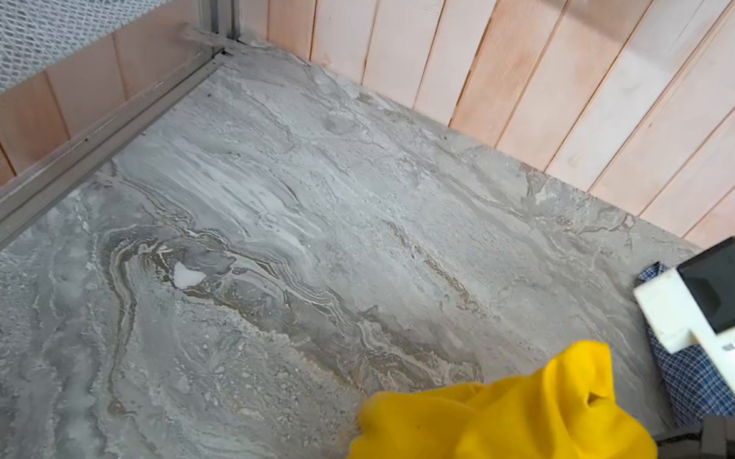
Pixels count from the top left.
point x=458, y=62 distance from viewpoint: 0.49 m
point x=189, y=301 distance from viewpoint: 0.31 m
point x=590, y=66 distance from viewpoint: 0.44 m
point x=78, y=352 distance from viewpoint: 0.27 m
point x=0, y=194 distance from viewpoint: 0.38 m
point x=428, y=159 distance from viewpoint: 0.46 m
